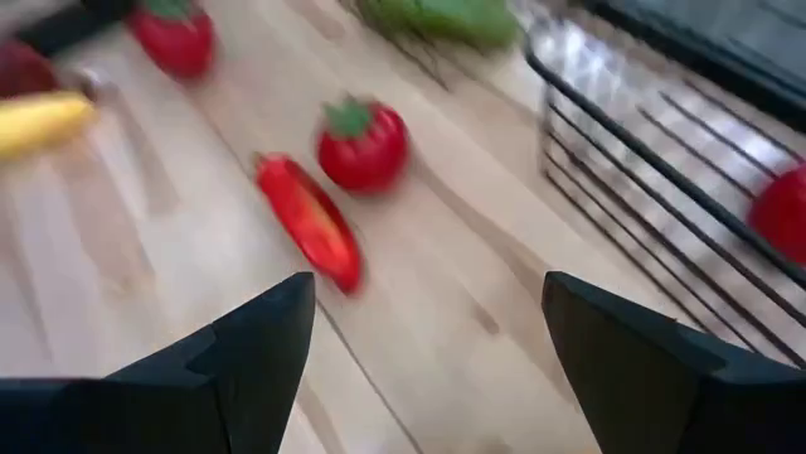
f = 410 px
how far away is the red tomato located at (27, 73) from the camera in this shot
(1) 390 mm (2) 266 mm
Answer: (1) 390 mm
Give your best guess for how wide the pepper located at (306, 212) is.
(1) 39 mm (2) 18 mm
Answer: (1) 39 mm
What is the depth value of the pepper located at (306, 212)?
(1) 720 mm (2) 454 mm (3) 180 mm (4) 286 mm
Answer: (4) 286 mm
